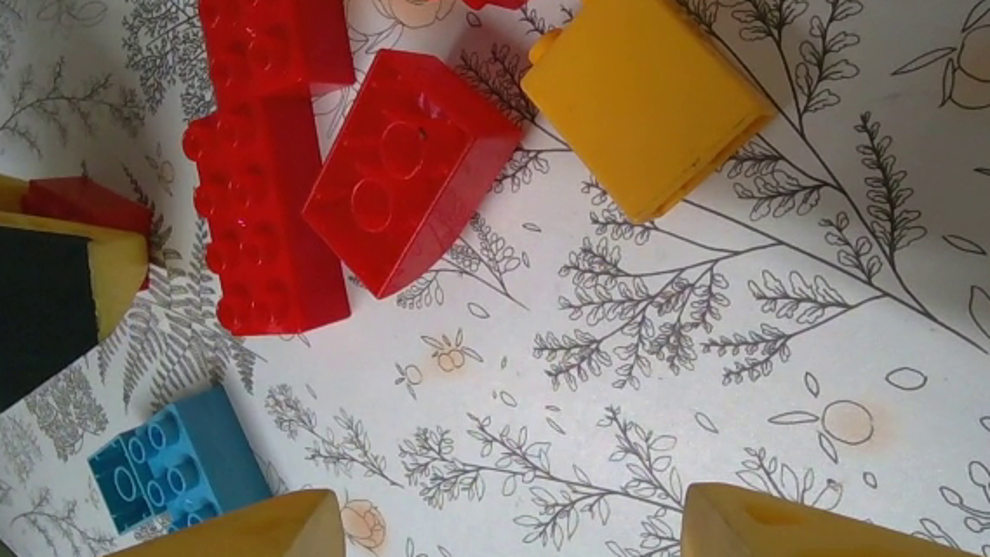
To spot the yellow lego at column 646, row 93 near the end of an edge-to-edge sweep of the photo, should the sweep begin at the right or left edge? left
If the blue lego at column 176, row 458 were knocked directly away from the yellow lego at column 646, row 93, would it slide toward the left or right edge of the picture? left
Which of the blue lego at column 176, row 458 or the yellow lego at column 646, row 93 would a ball rolled straight from the camera at constant speed take longer to hit, if aimed at each in turn? the blue lego
If the blue lego at column 176, row 458 slid sideways at a constant speed, which way, left or right, would get it out of the photo sooner? left
